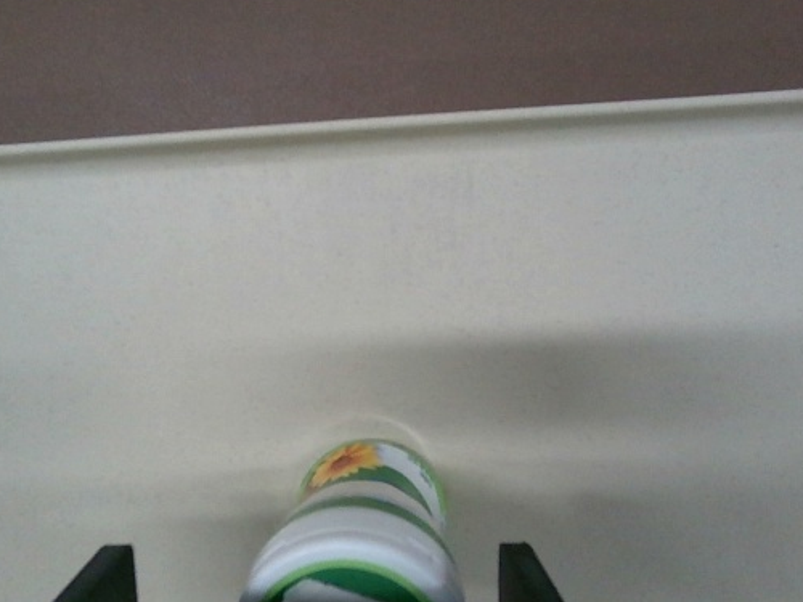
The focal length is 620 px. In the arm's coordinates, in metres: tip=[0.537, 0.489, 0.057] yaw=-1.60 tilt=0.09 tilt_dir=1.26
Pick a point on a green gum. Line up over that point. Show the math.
Green gum: pixel (355, 591)
Where the gripper would land: (320, 548)
Error right in the picture ≈ 0.011 m
Error up in the picture ≈ 0.001 m
Picture right, in the arm's axes = (cos(yaw), sin(yaw)) = (cos(-1.60), sin(-1.60)) = (-0.029, -1.000)
Picture up, in the arm's axes = (-sin(yaw), cos(yaw)) = (1.000, -0.029)
Move = error right * picture right + error up * picture up = 0.011 * (-0.029, -1.000) + 0.001 * (1.000, -0.029) = (0.001, -0.011) m
Target = tip + move = (0.537, 0.489) + (0.001, -0.011) = (0.538, 0.478) m
Distance to move = sqrt(0.001^2 + (-0.011)^2) = 0.011 m
Already lined up (within 0.02 m)? 0.011 < 0.02, so yes
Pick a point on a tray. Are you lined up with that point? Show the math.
Tray: pixel (79, 320)
Where the gripper would land: (320, 548)
Error right in the picture ≈ -0.094 m
Error up in the picture ≈ 0.054 m
Picture right, in the arm's axes = (cos(yaw), sin(yaw)) = (cos(-1.60), sin(-1.60)) = (-0.029, -1.000)
Picture up, in the arm's axes = (-sin(yaw), cos(yaw)) = (1.000, -0.029)
Move = error right * picture right + error up * picture up = -0.094 * (-0.029, -1.000) + 0.054 * (1.000, -0.029) = (0.057, 0.092) m
Target = tip + move = (0.537, 0.489) + (0.057, 0.092) = (0.594, 0.581) m
Distance to move = sqrt(0.057^2 + 0.092^2) = 0.108 m
Lined up (within 0.02 m)? 0.108 >= 0.02, so no
